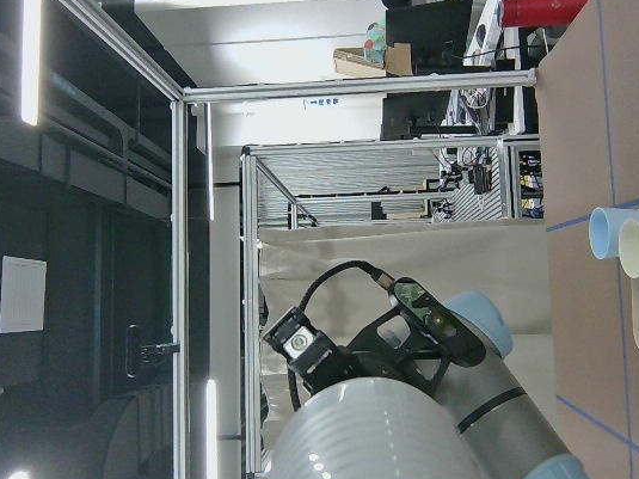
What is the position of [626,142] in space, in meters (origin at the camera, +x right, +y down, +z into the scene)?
(0.503, -0.159, 0.888)

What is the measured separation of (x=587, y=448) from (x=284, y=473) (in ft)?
3.509

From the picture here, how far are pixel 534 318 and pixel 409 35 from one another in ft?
3.808

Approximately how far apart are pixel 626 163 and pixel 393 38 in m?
1.426

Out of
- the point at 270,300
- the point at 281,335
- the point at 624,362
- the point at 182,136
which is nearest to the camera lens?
the point at 281,335

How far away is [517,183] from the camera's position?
6.342 ft

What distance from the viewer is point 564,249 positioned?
1211mm

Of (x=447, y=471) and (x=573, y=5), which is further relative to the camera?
(x=573, y=5)

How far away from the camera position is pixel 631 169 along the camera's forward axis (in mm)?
877

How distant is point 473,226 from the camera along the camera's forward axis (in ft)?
6.214

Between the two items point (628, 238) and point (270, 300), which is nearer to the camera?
point (628, 238)

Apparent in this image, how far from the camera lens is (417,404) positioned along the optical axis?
0.854ft

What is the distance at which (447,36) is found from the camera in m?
2.131

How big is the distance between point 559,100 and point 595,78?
199 millimetres

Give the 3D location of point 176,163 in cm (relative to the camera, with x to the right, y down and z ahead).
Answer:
(-36.4, -19.5, 141.9)

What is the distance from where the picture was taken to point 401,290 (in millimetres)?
452

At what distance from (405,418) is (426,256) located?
1693mm

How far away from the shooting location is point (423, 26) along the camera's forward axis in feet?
6.885

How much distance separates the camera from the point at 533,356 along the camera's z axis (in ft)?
5.954

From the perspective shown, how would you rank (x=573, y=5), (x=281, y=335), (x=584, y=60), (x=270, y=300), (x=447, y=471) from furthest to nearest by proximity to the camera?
(x=270, y=300), (x=573, y=5), (x=584, y=60), (x=281, y=335), (x=447, y=471)

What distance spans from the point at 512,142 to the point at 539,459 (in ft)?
5.582

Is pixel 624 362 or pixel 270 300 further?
pixel 270 300

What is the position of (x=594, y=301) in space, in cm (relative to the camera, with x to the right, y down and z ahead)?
(53.0, 12.0, 104.9)
